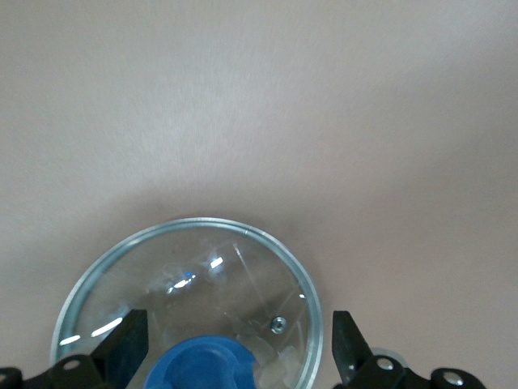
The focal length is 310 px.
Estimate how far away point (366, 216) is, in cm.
23.0
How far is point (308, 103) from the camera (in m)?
0.22
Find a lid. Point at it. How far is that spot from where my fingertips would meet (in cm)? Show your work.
Where the fingertips would meet: pixel (241, 316), depth ≈ 16.4 cm
Lid: pixel (207, 275), depth ≈ 20.3 cm
Forward = object depth − fingertip depth = 20.3 − 16.4 = 3.9 cm
Right of the fingertips ≈ -2.5 cm
Down from the fingertips ≈ -1.2 cm
Straight-line distance = √(forward² + right² + down²) = √(3.9² + (-2.5)² + (-1.2)²) = 4.8 cm
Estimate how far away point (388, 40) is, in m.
0.23
